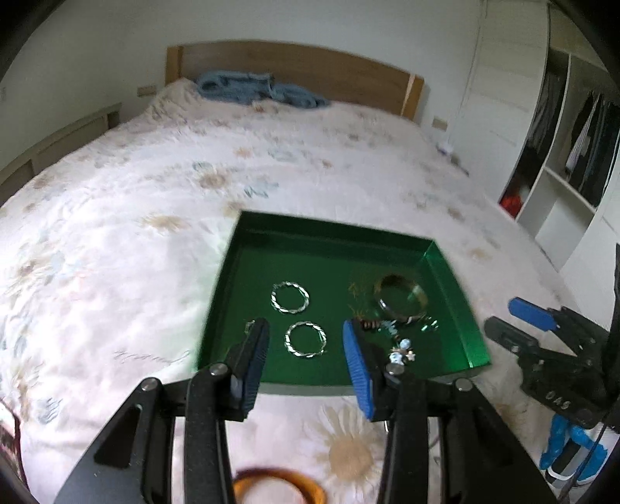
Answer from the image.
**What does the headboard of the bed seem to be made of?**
Wood

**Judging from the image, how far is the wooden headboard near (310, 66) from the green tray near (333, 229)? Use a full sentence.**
The 3D distance between the wooden headboard near (310, 66) and the green tray near (333, 229) comes to 1.487 m.

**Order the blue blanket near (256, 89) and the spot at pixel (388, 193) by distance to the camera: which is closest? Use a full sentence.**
Measured from the camera, the closer of the blue blanket near (256, 89) and the spot at pixel (388, 193) is the spot at pixel (388, 193).

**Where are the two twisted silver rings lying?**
They are lying in the green tray on the bed.

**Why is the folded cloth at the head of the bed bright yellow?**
It isn't yellow; it's blue.

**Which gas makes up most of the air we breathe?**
Nitrogen

